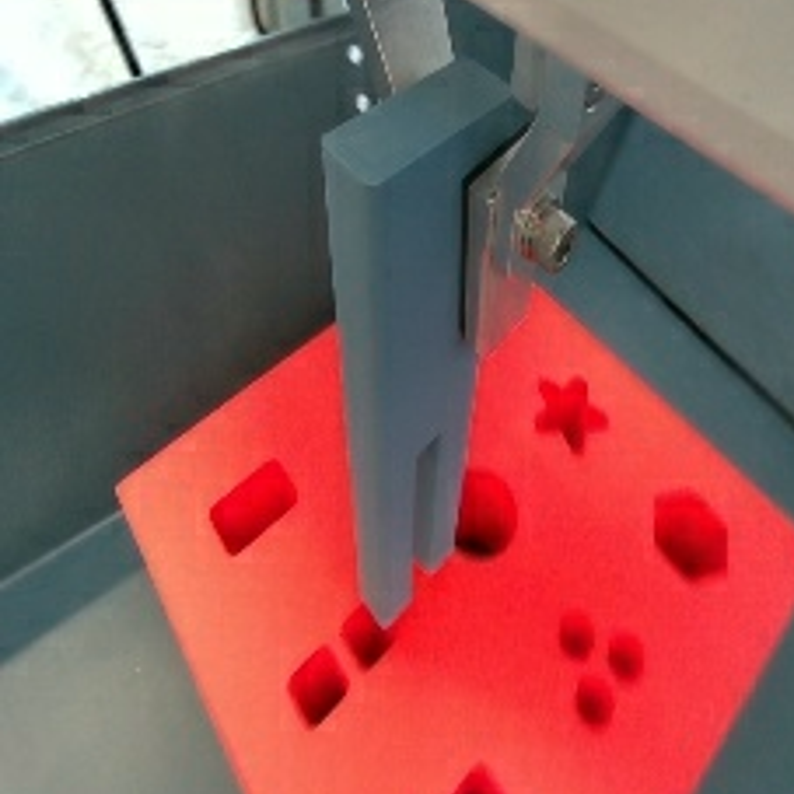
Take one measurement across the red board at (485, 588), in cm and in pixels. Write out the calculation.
True size ≈ 24.6 cm
Edge pixels: (207, 708), (744, 478)
Size in the image = sqrt((744 - 207)^2 + (708 - 478)^2) = 584 px
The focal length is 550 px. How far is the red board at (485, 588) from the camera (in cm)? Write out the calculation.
Depth = focal length * true size / size in the image = 550 * 24.6 / 584 = 23.2 cm
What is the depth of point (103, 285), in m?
0.256
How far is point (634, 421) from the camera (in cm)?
27.5
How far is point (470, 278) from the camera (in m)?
0.135
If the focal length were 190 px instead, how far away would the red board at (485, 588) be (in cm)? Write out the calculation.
Depth = focal length * true size / size in the image = 190 * 24.6 / 584 = 8.0 cm
